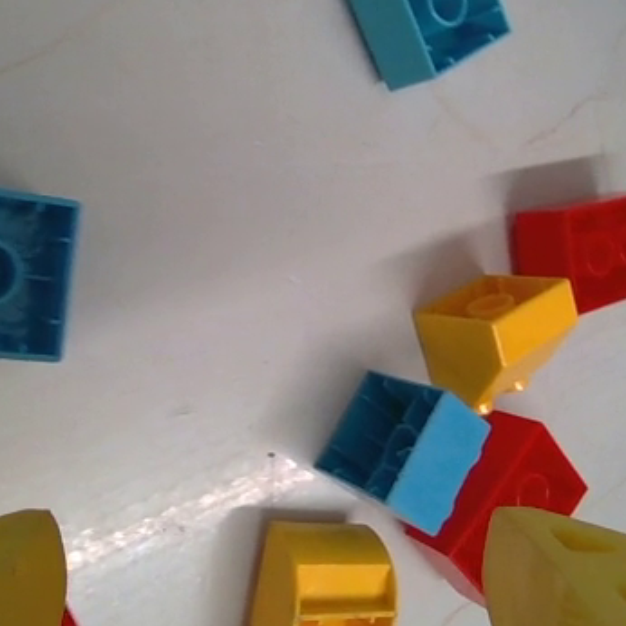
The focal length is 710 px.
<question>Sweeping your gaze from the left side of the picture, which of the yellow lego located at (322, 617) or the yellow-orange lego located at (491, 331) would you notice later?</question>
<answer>the yellow-orange lego</answer>
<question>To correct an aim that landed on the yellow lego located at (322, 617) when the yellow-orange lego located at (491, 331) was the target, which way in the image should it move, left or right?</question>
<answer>right</answer>
